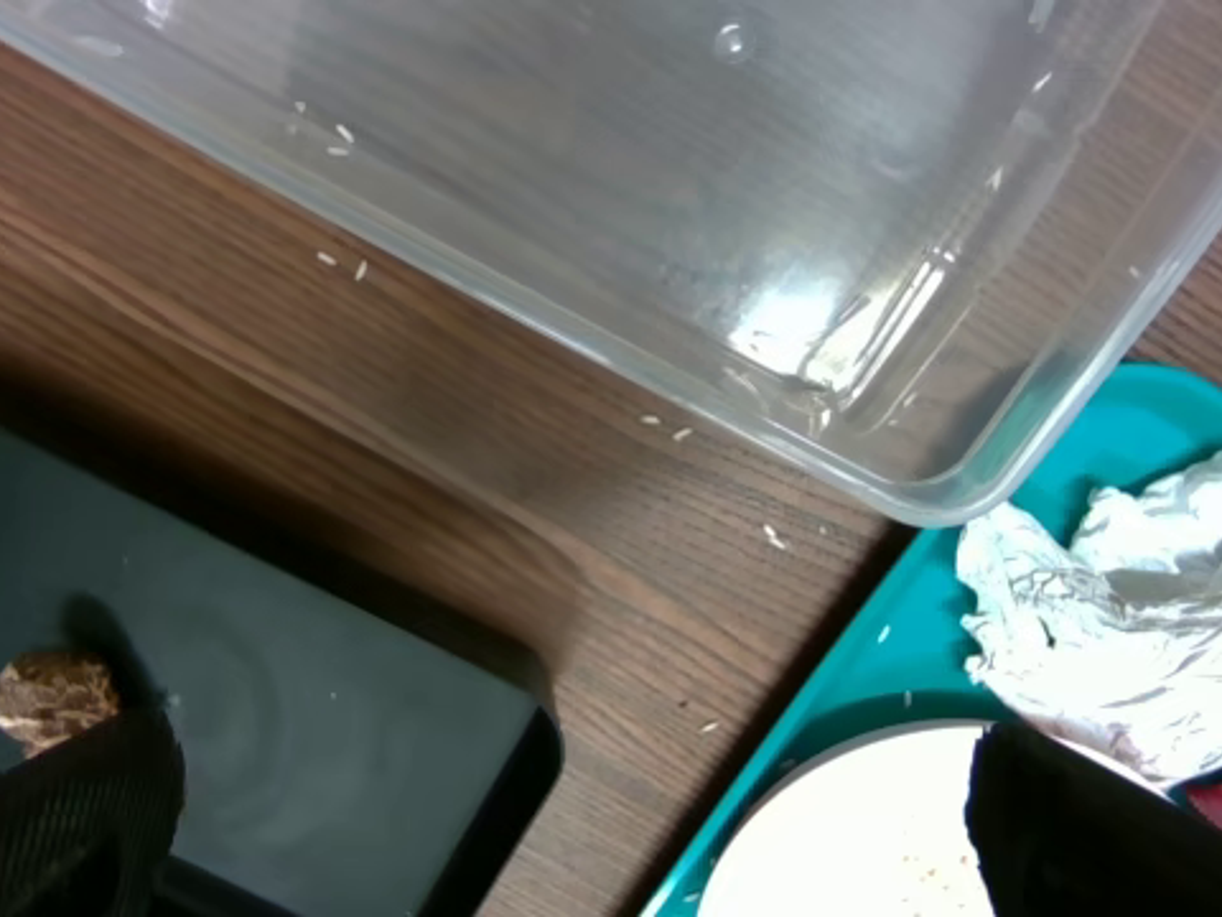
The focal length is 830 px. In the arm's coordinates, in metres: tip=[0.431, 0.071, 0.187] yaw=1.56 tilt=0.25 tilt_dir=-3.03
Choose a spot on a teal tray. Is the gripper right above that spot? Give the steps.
Teal tray: at (1162, 419)
Spot straight below the gripper: (591, 442)
Error right in the picture ~ 0.184 m
Error up in the picture ~ 0.013 m
Picture right, in the arm's axes = (cos(yaw), sin(yaw)) = (cos(1.56), sin(1.56)) = (0.011, 1.000)
Picture up, in the arm's axes = (-sin(yaw), cos(yaw)) = (-1.000, 0.011)
Move = error right * picture right + error up * picture up = 0.184 * (0.011, 1.000) + 0.013 * (-1.000, 0.011) = (-0.011, 0.184) m
Goal = tip + move = (0.431, 0.071) + (-0.011, 0.184) = (0.420, 0.255) m
Length of the move = sqrt((-0.011)**2 + 0.184**2) = 0.184 m
Lined up (within 0.02 m)? 0.184 >= 0.02, so no
